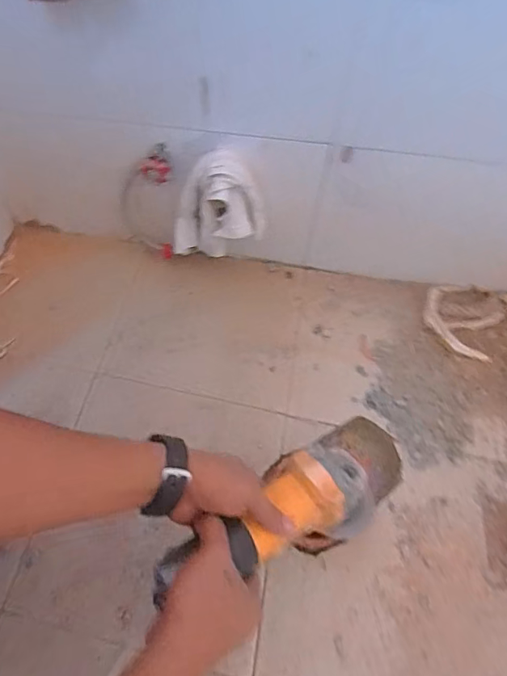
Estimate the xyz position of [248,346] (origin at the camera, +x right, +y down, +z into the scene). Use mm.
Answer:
(-10, 7, 761)

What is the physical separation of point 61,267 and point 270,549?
590mm

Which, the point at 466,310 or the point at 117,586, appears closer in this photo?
the point at 117,586

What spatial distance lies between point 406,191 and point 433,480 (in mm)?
412

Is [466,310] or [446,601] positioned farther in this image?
[466,310]

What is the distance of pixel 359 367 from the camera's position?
76.4 cm

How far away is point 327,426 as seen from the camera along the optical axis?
0.722 meters

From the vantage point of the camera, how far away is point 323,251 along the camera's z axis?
0.806 metres

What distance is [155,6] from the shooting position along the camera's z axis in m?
0.471

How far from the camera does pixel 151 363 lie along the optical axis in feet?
2.442

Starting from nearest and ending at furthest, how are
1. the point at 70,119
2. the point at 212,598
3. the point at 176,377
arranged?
the point at 212,598, the point at 70,119, the point at 176,377

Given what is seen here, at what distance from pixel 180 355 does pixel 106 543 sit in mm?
271

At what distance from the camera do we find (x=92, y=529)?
625mm

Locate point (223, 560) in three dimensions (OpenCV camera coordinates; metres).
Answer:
(-0.028, 0.180, 0.427)

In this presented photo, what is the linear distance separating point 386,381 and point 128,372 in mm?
406

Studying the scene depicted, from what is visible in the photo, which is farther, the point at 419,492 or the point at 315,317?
the point at 315,317

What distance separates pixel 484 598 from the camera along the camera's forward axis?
64.1 cm

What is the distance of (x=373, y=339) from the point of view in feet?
2.580

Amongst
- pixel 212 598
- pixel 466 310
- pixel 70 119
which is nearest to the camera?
pixel 212 598

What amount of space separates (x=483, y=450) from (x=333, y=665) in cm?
34.1

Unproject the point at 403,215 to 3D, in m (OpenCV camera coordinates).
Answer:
(0.239, -0.203, 0.727)

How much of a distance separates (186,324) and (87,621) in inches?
15.86

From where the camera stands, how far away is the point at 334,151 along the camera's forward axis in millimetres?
611
